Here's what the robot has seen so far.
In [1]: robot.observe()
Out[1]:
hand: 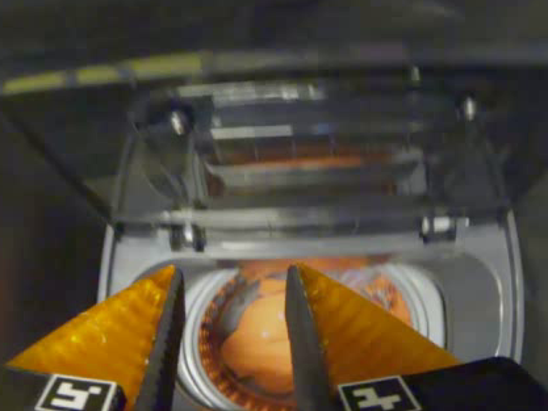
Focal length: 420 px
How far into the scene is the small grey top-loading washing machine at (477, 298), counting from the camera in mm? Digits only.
343

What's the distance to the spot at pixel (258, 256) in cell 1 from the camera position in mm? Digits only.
346

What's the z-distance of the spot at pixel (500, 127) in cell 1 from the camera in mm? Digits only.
208

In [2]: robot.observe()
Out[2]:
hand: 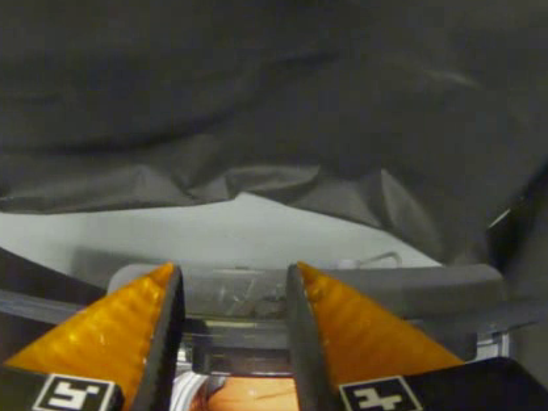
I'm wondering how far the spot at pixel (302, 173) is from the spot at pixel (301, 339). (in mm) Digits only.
936

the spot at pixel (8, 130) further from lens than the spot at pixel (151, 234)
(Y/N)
N

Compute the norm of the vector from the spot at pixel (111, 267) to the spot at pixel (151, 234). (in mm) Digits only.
157

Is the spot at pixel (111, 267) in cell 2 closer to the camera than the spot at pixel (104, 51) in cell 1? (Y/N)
N

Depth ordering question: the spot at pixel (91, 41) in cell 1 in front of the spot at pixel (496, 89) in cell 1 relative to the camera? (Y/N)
N

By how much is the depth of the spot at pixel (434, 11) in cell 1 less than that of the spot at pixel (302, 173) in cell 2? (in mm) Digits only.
418

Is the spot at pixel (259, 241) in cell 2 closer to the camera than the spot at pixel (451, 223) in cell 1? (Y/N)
N

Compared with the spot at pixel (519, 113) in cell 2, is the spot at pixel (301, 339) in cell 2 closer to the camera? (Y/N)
Y

